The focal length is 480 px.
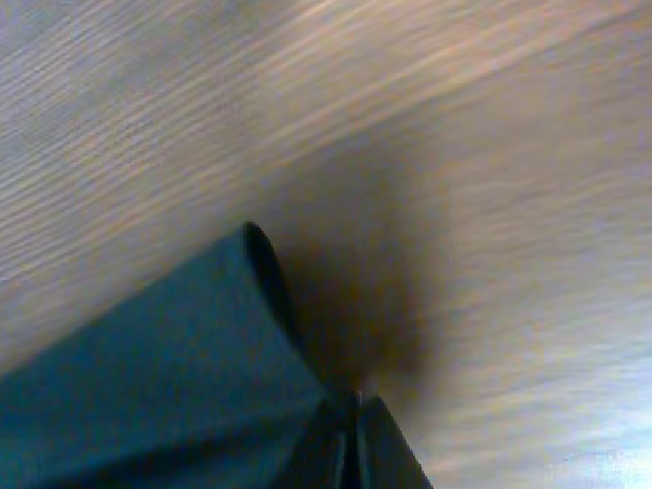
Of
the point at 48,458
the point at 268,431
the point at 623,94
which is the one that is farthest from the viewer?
the point at 48,458

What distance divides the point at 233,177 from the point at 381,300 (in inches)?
2.09

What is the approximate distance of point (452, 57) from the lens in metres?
0.116

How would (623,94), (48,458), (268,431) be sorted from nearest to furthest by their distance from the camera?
(623,94) → (268,431) → (48,458)

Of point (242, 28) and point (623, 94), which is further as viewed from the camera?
point (242, 28)

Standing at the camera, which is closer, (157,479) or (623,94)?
(623,94)

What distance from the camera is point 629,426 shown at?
104 millimetres

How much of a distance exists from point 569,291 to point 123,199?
0.409ft

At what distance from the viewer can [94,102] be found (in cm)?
14.9

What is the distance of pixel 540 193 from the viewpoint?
0.110 m

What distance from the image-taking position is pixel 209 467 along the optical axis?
5.45 inches

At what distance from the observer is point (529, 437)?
0.111 meters

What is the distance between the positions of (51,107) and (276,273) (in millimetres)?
92

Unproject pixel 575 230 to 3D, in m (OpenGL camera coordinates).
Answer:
(0.057, 0.003, -0.107)

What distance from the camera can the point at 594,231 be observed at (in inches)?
4.18

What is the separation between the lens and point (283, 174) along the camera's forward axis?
13.0 cm

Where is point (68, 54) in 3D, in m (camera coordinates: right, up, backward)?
(-0.079, 0.059, -0.151)

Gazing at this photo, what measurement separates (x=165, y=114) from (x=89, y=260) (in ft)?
0.165

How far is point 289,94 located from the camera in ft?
0.423

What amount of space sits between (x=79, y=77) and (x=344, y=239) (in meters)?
0.098

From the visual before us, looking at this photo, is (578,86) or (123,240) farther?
(123,240)

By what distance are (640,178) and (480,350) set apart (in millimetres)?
53

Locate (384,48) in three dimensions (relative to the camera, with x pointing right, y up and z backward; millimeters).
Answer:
(15, 50, -121)
